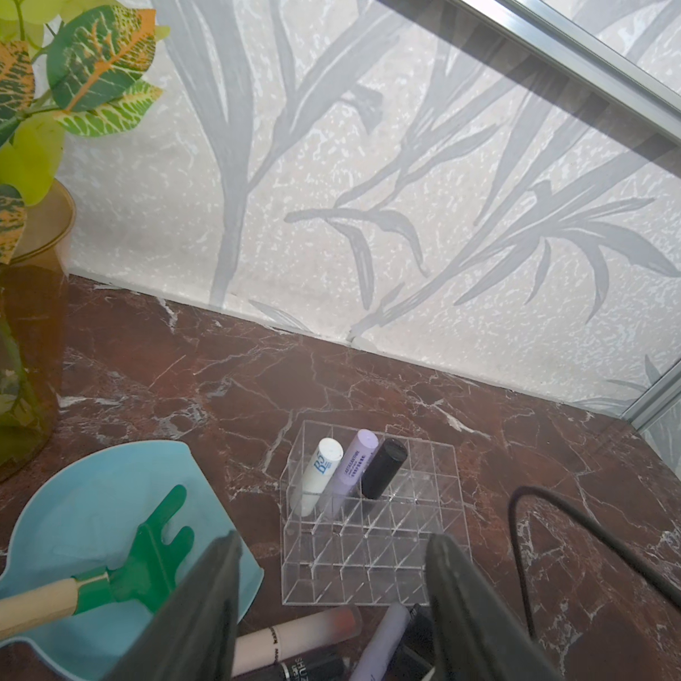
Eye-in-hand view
the blue dustpan along-axis distance ahead of gripper: 11.8 cm.
fingertip-to-organizer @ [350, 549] lateral offset: Right: 1.6 cm.
gripper lateral delta to the blue dustpan: Left: 17.0 cm.
